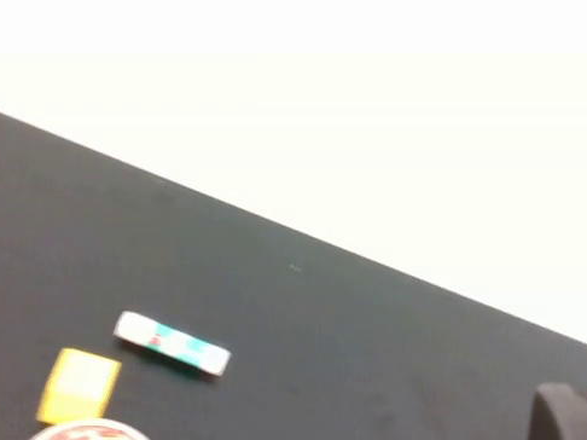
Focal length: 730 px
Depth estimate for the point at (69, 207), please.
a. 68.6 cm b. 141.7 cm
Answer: a.
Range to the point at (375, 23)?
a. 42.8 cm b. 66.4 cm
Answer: b.
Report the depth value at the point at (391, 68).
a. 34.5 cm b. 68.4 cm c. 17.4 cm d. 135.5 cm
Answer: b.
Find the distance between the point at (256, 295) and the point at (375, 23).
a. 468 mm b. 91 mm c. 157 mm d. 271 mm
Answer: d.
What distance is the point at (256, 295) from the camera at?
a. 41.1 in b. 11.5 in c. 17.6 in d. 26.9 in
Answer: d.
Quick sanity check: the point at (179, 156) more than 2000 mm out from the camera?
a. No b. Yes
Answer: a.
